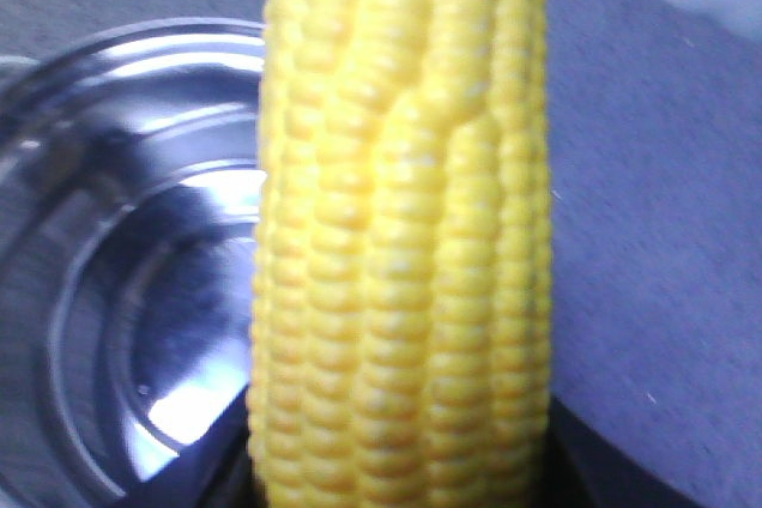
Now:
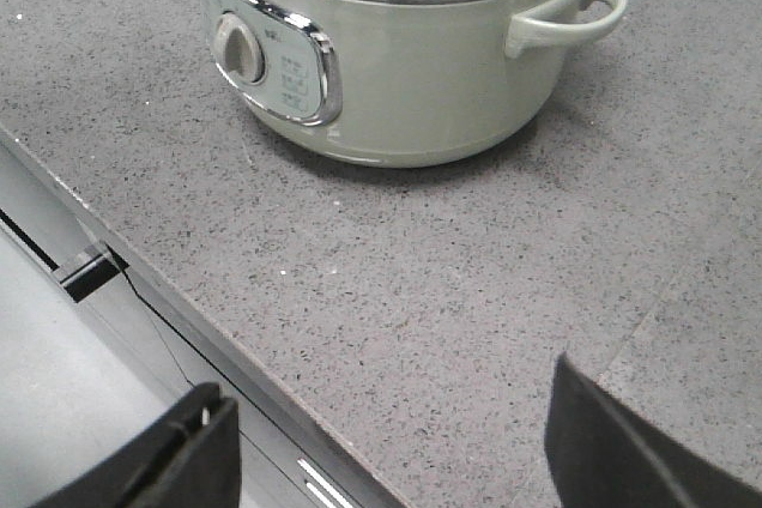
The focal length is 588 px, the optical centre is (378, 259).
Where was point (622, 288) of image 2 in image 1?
out of view
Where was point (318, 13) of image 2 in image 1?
out of view
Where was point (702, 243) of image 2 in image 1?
out of view
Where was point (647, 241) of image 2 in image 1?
out of view
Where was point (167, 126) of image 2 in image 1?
out of view
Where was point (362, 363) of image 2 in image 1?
out of view
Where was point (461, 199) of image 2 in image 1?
out of view
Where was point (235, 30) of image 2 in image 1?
out of view
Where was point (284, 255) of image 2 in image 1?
out of view
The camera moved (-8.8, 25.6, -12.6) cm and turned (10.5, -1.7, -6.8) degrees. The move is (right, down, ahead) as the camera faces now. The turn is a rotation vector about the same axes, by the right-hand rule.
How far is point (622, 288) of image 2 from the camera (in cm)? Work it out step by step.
In image 1: out of view, so can't triangulate
Estimated depth: about 36.1 cm
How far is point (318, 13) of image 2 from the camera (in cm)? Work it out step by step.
In image 1: out of view, so can't triangulate
Estimated depth: about 30.1 cm
